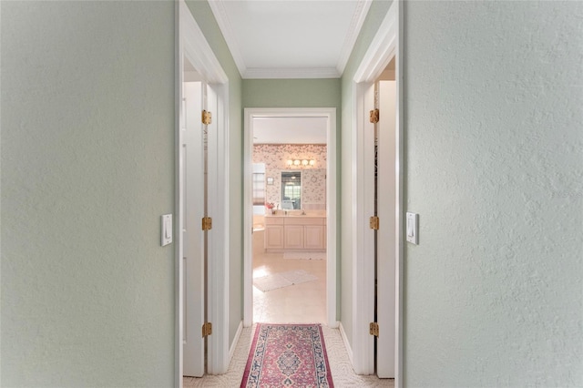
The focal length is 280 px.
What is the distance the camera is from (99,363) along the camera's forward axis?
0.75 meters

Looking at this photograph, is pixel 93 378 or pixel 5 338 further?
pixel 93 378

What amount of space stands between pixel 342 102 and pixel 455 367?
7.56ft

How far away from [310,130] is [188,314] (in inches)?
174

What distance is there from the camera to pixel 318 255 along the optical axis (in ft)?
19.3

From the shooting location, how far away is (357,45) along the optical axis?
2.04 m

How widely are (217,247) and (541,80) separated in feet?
6.30

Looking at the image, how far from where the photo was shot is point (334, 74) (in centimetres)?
271

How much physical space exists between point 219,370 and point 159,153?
1.76m

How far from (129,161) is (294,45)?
1.87m

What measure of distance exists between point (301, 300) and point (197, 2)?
3.18 metres

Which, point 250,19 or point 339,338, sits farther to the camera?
point 339,338

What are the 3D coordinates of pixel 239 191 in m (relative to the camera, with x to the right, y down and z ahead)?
(-0.49, -0.02, 2.59)

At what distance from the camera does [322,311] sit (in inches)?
123

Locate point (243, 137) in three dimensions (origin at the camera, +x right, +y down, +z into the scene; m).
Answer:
(-0.47, -0.55, 2.69)

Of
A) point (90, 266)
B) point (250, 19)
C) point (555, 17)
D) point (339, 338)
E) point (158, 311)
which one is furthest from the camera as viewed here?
point (339, 338)

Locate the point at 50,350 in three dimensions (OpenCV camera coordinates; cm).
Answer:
(-53, 35, 61)

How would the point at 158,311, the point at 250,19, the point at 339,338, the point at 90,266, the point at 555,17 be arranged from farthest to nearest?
the point at 339,338, the point at 250,19, the point at 158,311, the point at 90,266, the point at 555,17

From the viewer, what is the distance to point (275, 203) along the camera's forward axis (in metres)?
7.18

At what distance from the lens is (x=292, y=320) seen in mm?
2926

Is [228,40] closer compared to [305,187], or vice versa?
[228,40]

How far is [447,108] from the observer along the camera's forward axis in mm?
853

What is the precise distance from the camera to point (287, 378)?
201 centimetres
